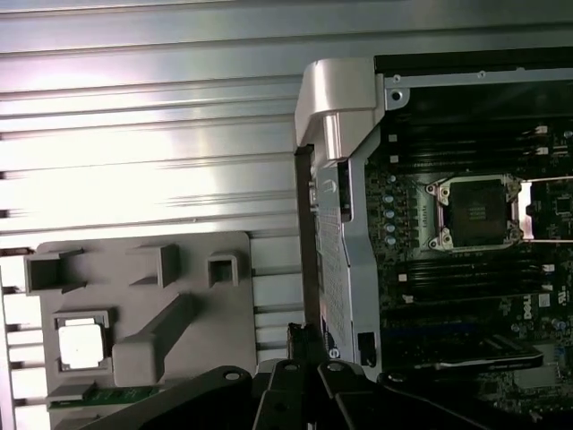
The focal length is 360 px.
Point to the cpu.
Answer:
(81, 344)

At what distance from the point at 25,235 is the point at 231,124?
0.796 ft

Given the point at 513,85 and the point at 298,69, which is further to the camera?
the point at 298,69

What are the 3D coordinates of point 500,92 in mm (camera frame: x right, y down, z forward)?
(147, -88, 240)

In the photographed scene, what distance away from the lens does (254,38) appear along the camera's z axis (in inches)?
14.19

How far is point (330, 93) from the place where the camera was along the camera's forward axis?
201mm

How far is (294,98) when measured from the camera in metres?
0.365

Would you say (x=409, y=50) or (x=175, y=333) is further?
(x=409, y=50)

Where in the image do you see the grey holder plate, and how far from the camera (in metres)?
(144, 296), 0.363 metres

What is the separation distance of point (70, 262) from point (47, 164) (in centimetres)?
10.4

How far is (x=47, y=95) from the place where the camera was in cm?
36.0

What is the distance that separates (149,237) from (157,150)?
0.090m

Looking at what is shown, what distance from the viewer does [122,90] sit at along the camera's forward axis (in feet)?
1.184

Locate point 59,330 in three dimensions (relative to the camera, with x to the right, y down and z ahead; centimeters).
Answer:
(-22.3, 10.7, 34.8)

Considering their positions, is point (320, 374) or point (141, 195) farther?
point (141, 195)

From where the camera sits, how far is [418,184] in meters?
0.355

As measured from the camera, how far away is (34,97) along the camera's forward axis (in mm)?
359

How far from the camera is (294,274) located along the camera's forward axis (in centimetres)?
37.2

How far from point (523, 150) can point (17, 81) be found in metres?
0.518
